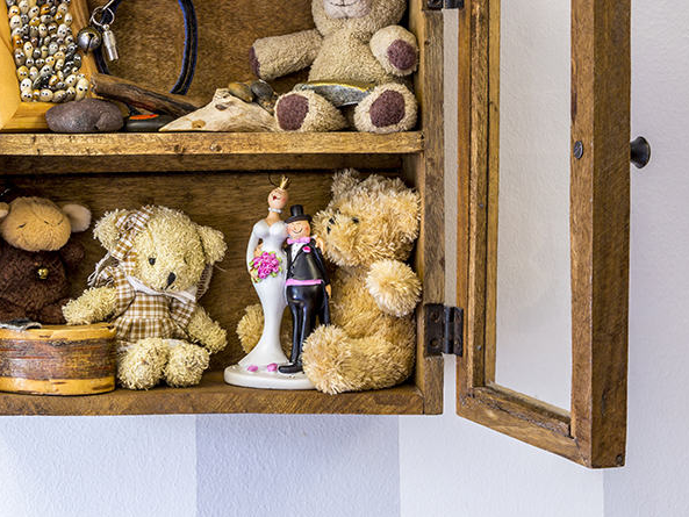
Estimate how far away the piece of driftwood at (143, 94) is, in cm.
115.8
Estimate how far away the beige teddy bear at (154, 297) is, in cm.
119.6
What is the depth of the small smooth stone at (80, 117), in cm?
110.1
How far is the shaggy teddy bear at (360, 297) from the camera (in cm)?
112.7
